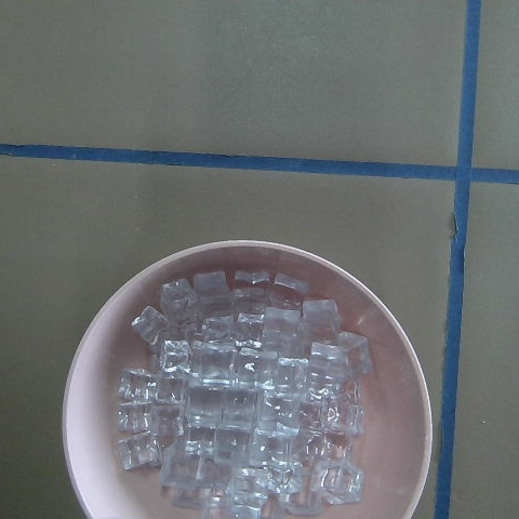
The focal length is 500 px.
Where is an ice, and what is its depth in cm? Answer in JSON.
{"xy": [138, 449], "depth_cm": 32.7}
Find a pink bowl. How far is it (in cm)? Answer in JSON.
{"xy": [394, 451], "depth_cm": 30.0}
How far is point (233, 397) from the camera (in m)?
0.321
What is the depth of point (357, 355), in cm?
32.0
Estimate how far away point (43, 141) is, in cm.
38.9
